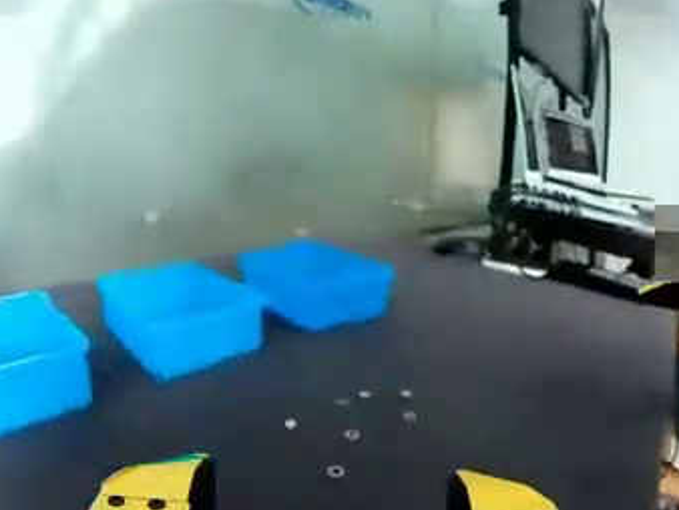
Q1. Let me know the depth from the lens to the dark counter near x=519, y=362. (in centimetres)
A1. 37.9

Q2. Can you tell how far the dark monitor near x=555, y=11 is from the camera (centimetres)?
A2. 74.7

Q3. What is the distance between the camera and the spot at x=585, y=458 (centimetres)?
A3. 23.4

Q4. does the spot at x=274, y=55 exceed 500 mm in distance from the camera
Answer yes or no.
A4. yes

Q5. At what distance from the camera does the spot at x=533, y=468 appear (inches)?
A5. 9.1

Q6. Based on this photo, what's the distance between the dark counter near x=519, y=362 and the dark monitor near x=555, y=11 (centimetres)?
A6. 80.8

